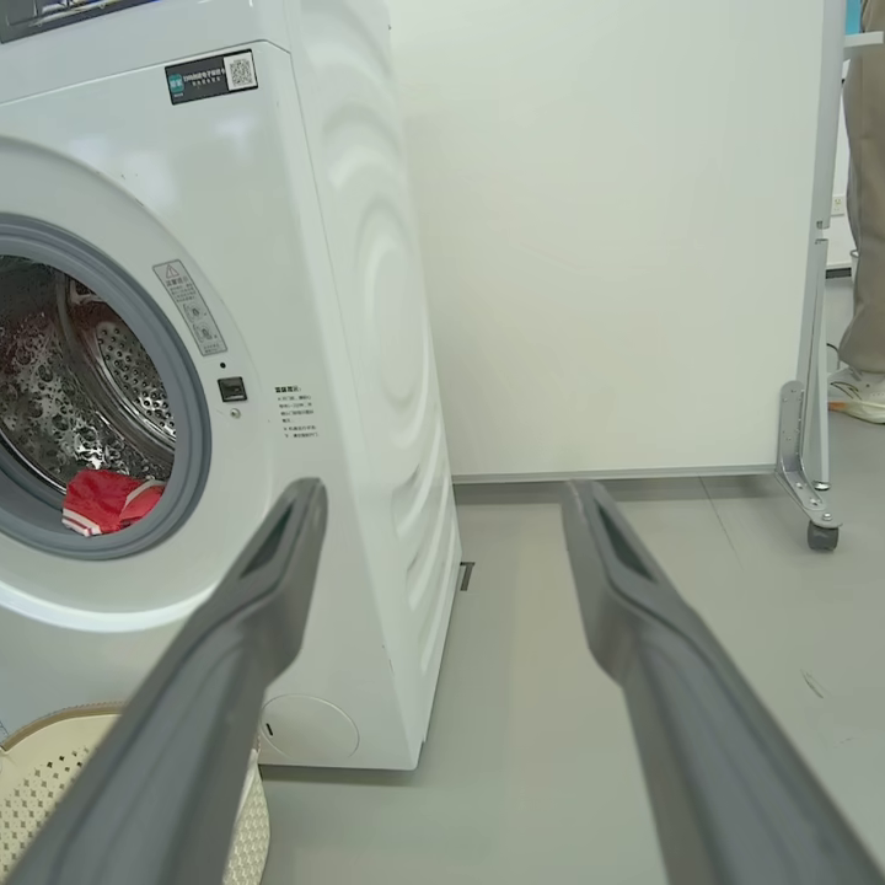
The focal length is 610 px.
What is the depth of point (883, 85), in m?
1.010
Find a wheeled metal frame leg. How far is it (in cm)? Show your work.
Position in the image: (789, 434)
Edges: (781, 395), (821, 549)
Size in pixels = √((821 − 781)² + (549 − 395)²) = 159 px
True size ≈ 26.1 cm
Distance from the camera = focal length × true size ÷ size in pixels = 610 × 26.1 ÷ 159 = 100.1 cm
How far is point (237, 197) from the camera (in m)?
0.421
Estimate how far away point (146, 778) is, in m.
0.063
